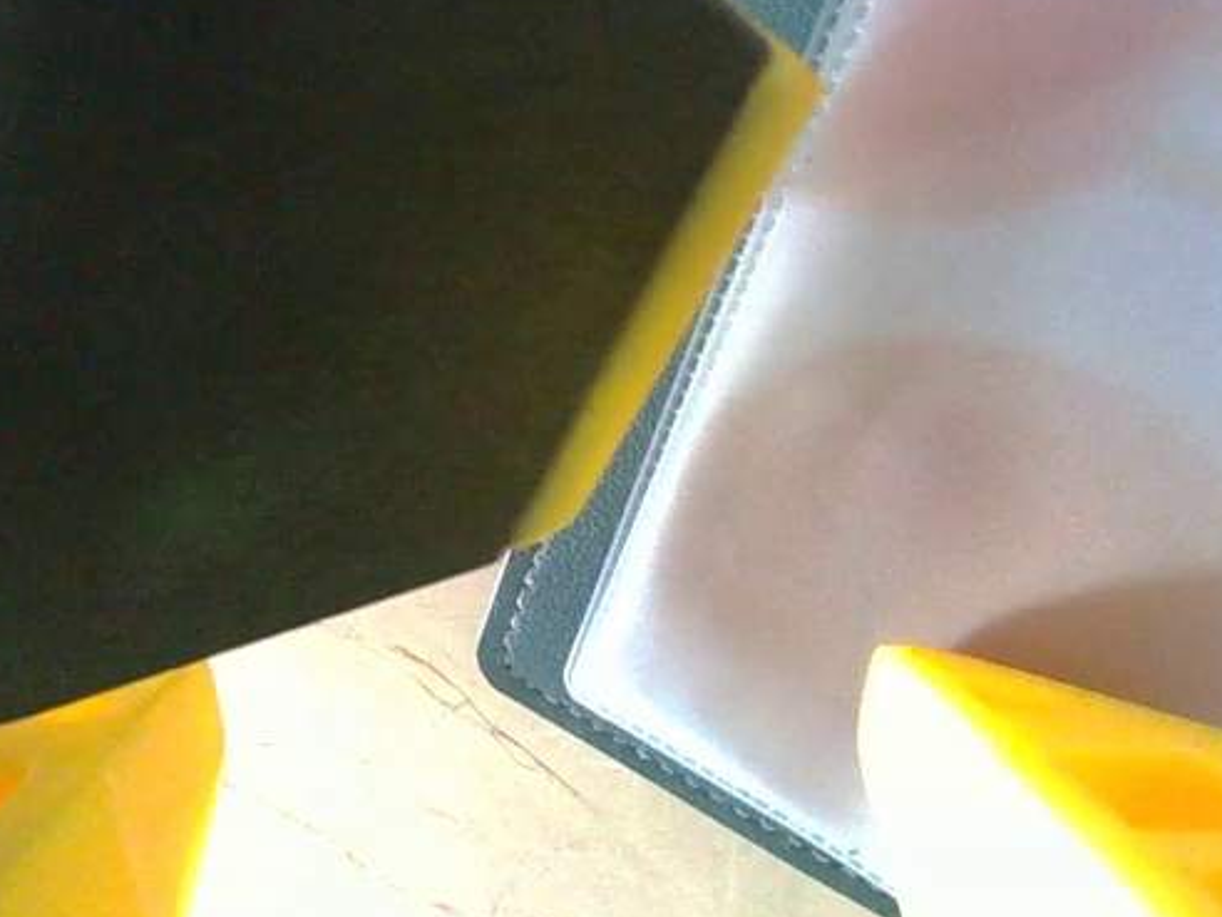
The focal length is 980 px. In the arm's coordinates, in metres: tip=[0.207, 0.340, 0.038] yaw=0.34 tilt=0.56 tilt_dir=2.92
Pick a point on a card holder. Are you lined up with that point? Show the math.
Card holder: pixel (1034, 224)
Going straight down, the gripper lands at: (638, 599)
Gap right in the picture ~ 0.039 m
Gap up in the picture ~ 0.045 m
Picture right, in the arm's axes = (cos(yaw), sin(yaw)) = (cos(0.34), sin(0.34)) = (0.943, 0.333)
Picture up, in the arm's axes = (-sin(yaw), cos(yaw)) = (-0.333, 0.943)
Move = gap right * picture right + gap up * picture up = 0.039 * (0.943, 0.333) + 0.045 * (-0.333, 0.943) = (0.022, 0.055) m
New position = tip + move = (0.207, 0.340) + (0.022, 0.055) = (0.229, 0.395) m
Length of the move = sqrt(0.022**2 + 0.055**2) = 0.059 m
Lined up (within 0.02 m)? 0.059 >= 0.02, so no
